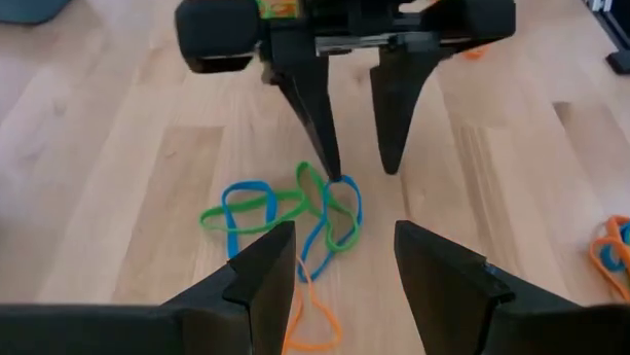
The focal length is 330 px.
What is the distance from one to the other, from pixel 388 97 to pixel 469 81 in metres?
0.140

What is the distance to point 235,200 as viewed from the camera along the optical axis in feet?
0.778

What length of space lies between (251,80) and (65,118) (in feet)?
0.525

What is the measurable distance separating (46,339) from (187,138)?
0.814 feet

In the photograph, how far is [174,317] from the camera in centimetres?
3.5

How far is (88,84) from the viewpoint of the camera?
30.3 centimetres

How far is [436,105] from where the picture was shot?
0.941 ft

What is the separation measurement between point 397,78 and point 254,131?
0.411 feet

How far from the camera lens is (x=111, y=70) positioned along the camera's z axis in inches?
12.34

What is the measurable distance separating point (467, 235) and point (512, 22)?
0.429ft

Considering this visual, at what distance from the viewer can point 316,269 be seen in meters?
0.209

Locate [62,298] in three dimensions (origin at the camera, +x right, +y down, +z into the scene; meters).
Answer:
(-0.154, 0.074, 0.199)

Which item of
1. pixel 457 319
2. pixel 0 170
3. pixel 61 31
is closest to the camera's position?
pixel 457 319

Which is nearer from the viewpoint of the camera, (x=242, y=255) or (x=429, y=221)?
(x=242, y=255)

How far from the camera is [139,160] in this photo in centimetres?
25.6

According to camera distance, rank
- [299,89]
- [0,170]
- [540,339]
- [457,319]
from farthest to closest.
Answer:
[0,170]
[299,89]
[457,319]
[540,339]

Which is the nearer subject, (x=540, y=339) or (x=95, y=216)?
(x=540, y=339)

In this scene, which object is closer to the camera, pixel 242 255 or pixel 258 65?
pixel 242 255

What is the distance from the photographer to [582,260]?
0.211 meters

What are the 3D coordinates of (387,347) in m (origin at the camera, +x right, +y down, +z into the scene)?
(0.041, 0.096, 0.185)

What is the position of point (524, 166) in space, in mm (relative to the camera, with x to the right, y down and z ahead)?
(160, -9, 252)

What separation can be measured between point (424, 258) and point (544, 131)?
0.253 metres

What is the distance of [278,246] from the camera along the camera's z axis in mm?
85
